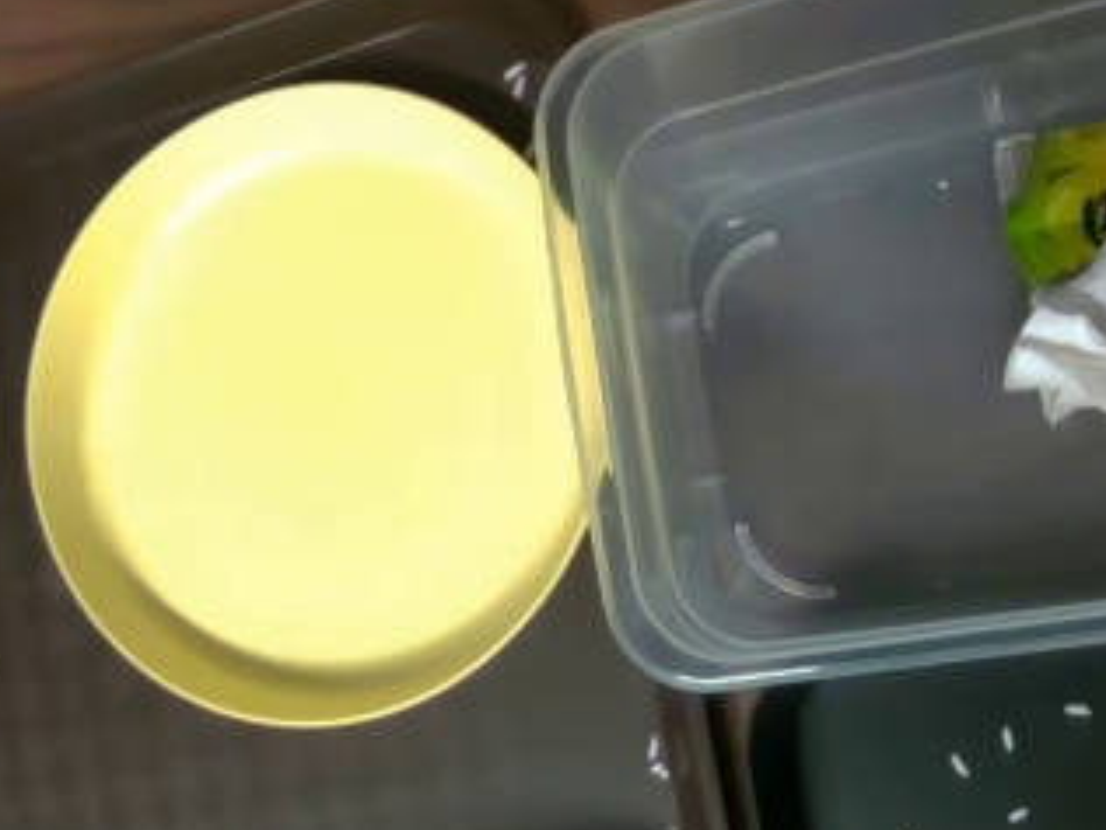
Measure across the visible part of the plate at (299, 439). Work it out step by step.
Real size ≈ 18.9 cm
Edge pixels: (252, 95), (338, 723)
Size in pixels = √((338 − 252)² + (723 − 95)²) = 634 px
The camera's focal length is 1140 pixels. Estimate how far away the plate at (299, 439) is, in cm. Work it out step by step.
Distance from the camera = focal length × real size ÷ size in pixels = 1140 × 18.9 ÷ 634 = 34.0 cm
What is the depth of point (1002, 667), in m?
0.295
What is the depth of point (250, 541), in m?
0.351
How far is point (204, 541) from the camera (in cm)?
35.5
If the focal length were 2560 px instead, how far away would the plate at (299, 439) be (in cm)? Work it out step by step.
Distance from the camera = focal length × real size ÷ size in pixels = 2560 × 18.9 ÷ 634 = 76.3 cm
